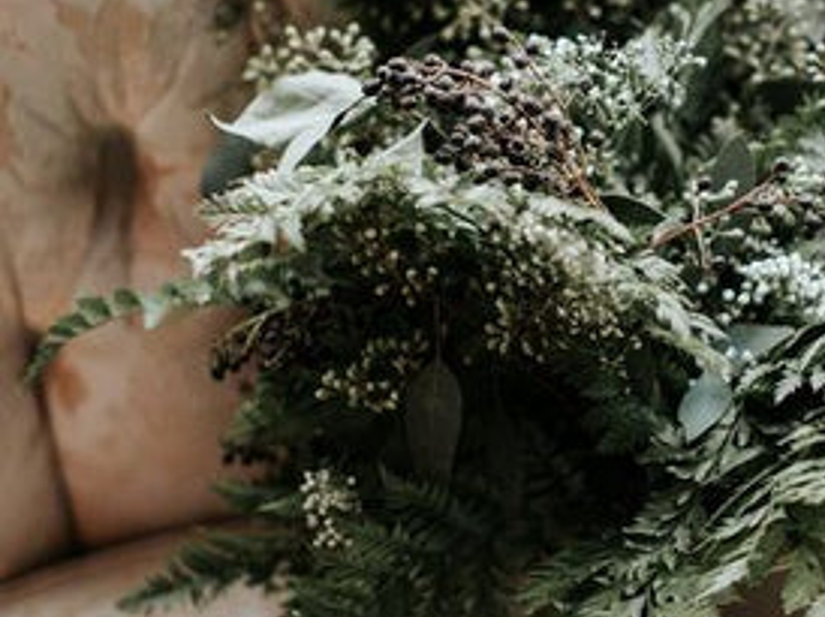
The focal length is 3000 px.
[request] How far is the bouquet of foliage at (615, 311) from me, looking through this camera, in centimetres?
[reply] 102.4 cm.
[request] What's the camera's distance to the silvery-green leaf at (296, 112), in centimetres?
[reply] 106.5 cm.
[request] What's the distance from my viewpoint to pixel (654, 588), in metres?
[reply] 1.049 m.
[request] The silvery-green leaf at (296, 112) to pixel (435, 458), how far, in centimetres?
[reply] 13.6 cm.
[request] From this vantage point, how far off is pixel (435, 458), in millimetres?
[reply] 1089 mm.
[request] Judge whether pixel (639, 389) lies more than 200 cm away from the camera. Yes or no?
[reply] No.
